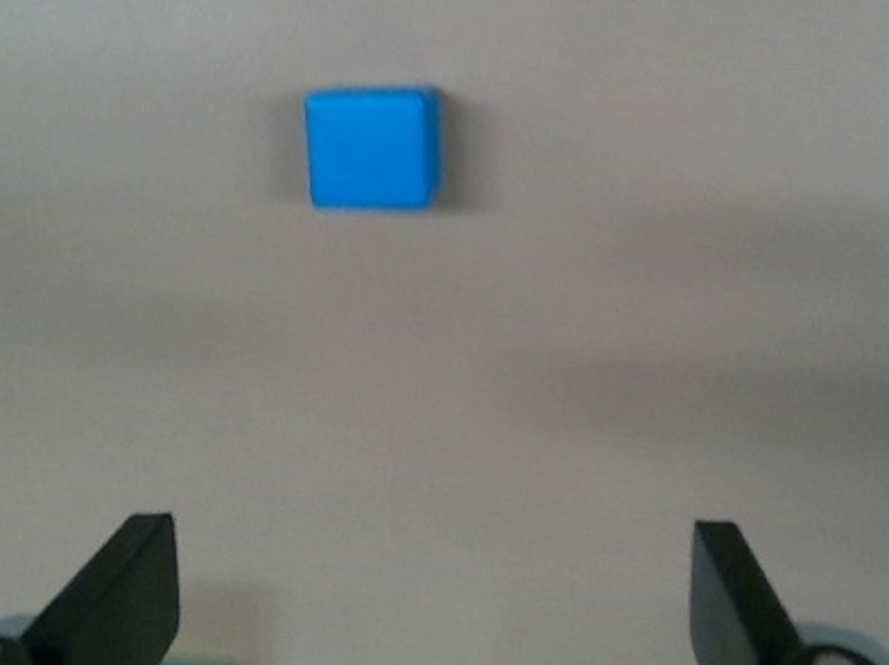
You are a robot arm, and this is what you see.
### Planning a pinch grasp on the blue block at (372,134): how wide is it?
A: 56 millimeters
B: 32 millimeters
A: 56 millimeters

